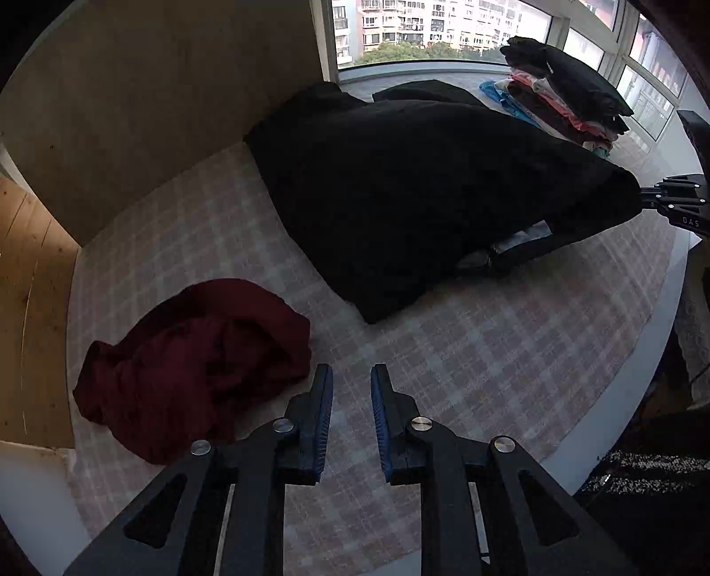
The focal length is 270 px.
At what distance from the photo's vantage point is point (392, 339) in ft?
0.749

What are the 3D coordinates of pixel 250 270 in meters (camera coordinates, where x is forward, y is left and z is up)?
(0.267, 0.103, 0.031)

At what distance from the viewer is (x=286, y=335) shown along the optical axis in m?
0.189

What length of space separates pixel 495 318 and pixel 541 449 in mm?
133

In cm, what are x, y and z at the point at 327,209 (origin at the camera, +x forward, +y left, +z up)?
(25.0, 2.2, 8.7)

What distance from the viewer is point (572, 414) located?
0.579 feet

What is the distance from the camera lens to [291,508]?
17.1 cm

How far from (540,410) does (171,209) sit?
506 millimetres

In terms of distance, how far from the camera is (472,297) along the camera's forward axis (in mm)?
234

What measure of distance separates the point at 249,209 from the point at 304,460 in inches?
11.88

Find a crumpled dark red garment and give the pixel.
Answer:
(191, 363)

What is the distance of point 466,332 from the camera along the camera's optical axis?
0.724 feet

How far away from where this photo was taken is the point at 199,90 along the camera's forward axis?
0.242m

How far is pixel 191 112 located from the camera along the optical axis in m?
0.264

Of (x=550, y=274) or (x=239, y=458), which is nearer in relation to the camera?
(x=239, y=458)

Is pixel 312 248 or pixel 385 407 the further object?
pixel 312 248

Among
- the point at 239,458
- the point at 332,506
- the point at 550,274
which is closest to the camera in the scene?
the point at 239,458

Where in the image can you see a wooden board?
(155, 102)

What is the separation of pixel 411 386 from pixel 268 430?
159 millimetres
